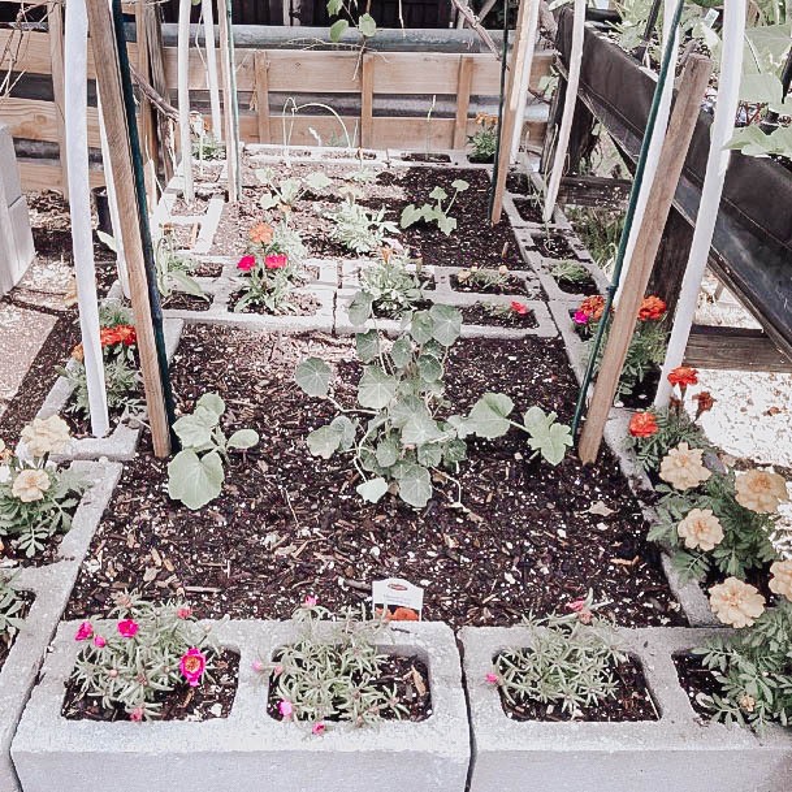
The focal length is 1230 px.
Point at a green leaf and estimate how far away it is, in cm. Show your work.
Position in the image: (195, 477)
Endpoints: (169, 494), (221, 461)
Size in the image = sqrt((221 - 169)^2 + (494 - 461)^2) = 62 px
Actual size: about 7.1 cm
Depth = focal length * actual size / size in the image = 1230 * 7.1 / 62 = 140.9 cm
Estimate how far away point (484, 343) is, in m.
1.86
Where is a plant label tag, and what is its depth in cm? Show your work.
Position in the image: (398, 600)
Endpoints: (371, 588), (423, 609)
Size in the image = sqrt((423 - 371)^2 + (609 - 588)^2) = 56 px
Actual size: about 6.0 cm
Depth = focal length * actual size / size in the image = 1230 * 6.0 / 56 = 131.8 cm
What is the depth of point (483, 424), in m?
1.53
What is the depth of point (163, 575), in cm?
139.8
